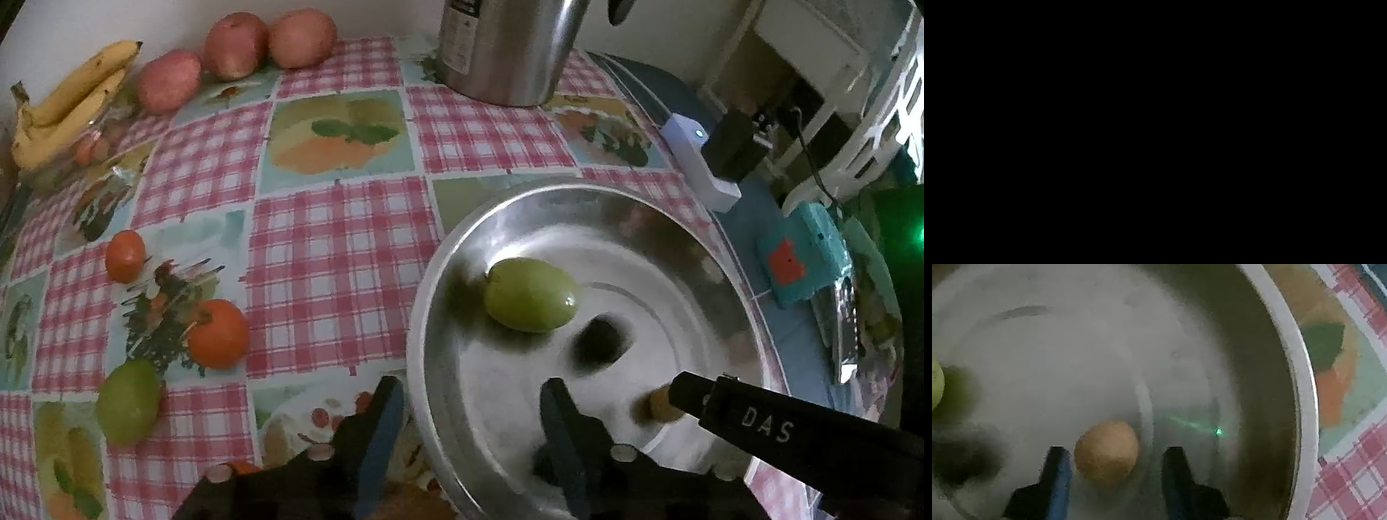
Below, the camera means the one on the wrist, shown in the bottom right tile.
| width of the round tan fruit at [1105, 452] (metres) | 0.026 |
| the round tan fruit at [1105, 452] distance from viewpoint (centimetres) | 12.9 |
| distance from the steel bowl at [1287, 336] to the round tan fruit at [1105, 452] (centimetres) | 7.8 |
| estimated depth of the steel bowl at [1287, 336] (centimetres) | 12.0 |
